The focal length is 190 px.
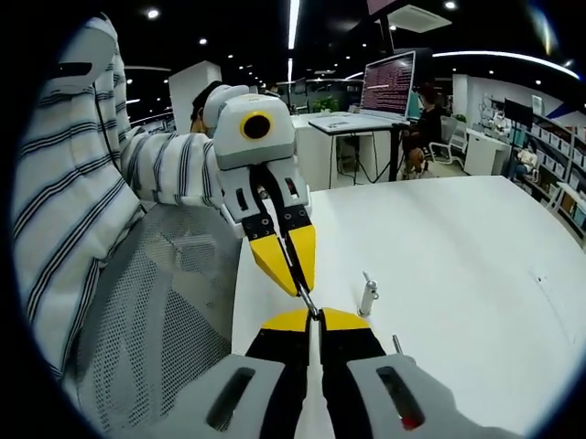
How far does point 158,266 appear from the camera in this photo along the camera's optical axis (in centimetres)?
20.7

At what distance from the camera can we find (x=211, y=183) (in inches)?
9.12

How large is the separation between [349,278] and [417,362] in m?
0.163

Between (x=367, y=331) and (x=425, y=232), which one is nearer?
(x=367, y=331)

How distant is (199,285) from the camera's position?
257 millimetres

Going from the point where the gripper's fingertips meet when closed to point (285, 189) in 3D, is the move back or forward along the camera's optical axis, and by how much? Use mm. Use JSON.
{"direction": "forward", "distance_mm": 44}

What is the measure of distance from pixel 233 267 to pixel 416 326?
0.315 metres

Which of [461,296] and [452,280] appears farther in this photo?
[452,280]

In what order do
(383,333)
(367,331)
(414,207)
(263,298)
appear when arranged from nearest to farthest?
1. (367,331)
2. (383,333)
3. (263,298)
4. (414,207)

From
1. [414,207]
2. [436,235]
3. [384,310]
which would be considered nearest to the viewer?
[384,310]

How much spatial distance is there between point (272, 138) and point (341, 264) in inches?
8.70

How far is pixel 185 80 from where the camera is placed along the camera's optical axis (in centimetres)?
278.4

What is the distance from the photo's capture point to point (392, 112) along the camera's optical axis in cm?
49.3

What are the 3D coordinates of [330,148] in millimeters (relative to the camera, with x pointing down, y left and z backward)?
(-793, -269, -1913)

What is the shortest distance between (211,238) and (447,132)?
2.601m

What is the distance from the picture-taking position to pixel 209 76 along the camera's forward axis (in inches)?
118.84

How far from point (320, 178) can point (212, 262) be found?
196.1cm

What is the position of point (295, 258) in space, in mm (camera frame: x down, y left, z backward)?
(25, 7, -140)

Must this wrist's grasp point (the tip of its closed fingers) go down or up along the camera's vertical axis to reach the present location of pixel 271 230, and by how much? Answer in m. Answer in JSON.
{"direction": "up", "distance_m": 0.057}

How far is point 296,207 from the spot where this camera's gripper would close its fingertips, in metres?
0.085

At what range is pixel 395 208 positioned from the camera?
16.52 inches

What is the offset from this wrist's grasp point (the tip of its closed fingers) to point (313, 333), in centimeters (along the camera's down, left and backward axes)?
(7.4, -0.6, -8.8)

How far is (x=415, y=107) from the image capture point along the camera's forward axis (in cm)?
129.6

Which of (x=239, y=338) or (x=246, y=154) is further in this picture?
(x=239, y=338)

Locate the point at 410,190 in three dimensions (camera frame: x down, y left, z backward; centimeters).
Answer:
(-9.4, -29.6, -48.3)

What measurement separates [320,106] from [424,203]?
9.355 feet

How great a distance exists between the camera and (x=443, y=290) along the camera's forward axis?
0.229m
